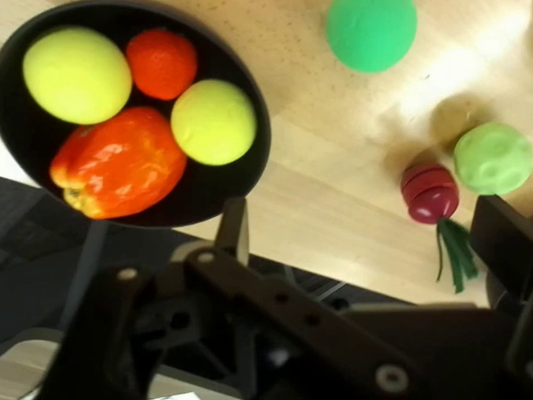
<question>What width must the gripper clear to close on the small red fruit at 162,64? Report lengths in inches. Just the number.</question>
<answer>1.7</answer>
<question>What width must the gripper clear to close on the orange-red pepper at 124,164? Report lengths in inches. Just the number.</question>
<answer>3.4</answer>
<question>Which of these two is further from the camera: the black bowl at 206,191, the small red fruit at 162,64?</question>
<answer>black bowl</answer>
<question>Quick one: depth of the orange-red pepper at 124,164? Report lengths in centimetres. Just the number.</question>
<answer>27.6</answer>
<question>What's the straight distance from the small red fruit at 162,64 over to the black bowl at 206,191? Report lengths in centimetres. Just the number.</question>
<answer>11.4</answer>
